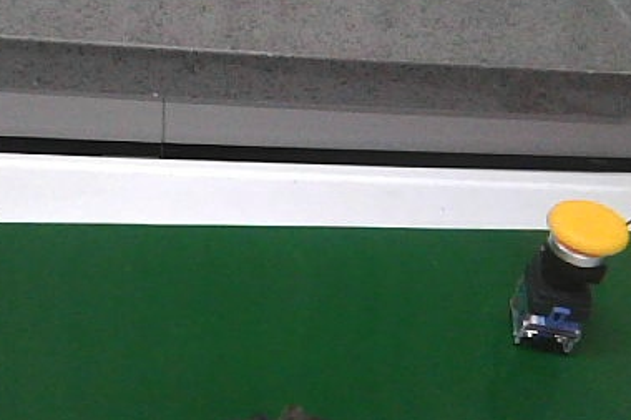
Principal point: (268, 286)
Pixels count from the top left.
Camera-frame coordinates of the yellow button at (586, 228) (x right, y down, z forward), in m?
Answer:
(0.157, -0.029, 0.403)
